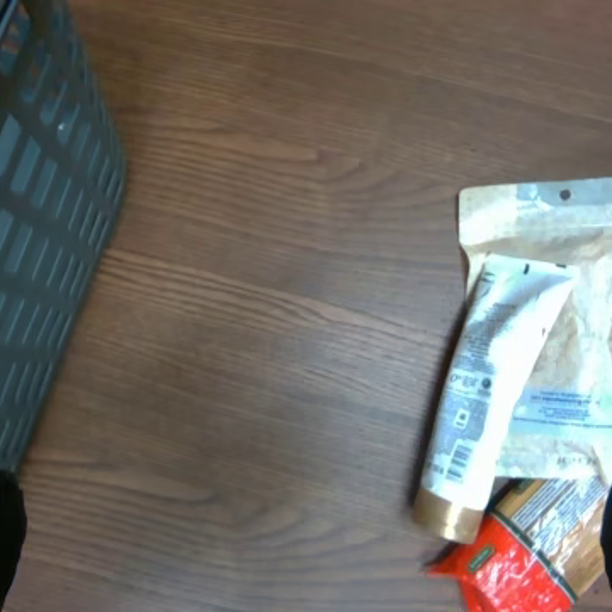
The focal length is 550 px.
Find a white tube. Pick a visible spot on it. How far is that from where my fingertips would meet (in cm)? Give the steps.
Where the fingertips would meet: at (301, 503), depth: about 9.5 cm
White tube: at (521, 291), depth: about 40.9 cm
Ahead = object depth - fingertip depth = 40.9 - 9.5 = 31.4 cm
Right of the fingertips: about 15.9 cm
Down from the fingertips: about -4.6 cm
Straight-line distance = sqrt(ahead^2 + right^2 + down^2) = sqrt(31.4^2 + 15.9^2 + (-4.6)^2) = 35.5 cm
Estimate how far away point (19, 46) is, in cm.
22.5
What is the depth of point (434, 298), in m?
0.448
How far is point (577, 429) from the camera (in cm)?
38.8
